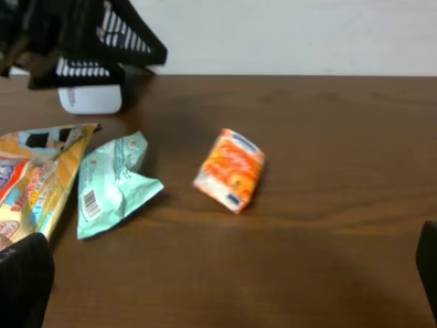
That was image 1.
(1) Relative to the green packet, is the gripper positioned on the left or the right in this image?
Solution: right
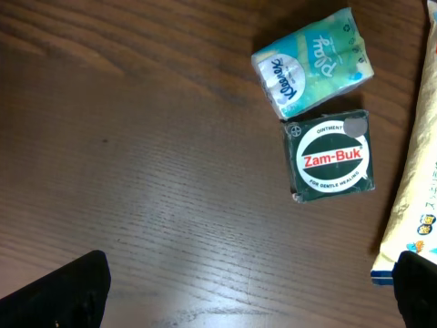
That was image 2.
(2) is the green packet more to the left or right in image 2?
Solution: right
